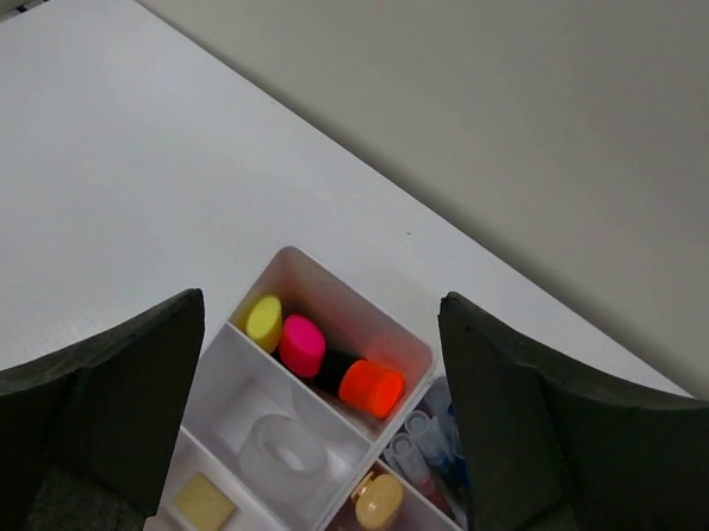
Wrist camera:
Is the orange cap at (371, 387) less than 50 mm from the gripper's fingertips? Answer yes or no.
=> No.
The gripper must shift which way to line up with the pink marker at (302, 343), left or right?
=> Aligning the TCP with the pink marker at (302, 343) requires a shift to the left.
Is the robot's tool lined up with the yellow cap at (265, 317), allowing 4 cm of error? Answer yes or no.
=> No.
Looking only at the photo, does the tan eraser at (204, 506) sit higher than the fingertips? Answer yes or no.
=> No.
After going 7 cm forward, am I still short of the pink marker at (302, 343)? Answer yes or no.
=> No.
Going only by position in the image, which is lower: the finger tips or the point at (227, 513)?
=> The point at (227, 513) is lower in the image.
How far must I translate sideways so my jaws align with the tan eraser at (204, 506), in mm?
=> The arm's lateral step to align the jaws with the tan eraser at (204, 506) is 75 mm left.
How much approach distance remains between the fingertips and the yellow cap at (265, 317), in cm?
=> For the fingertips to be even with the yellow cap at (265, 317), the arm must advance 4.4 cm.
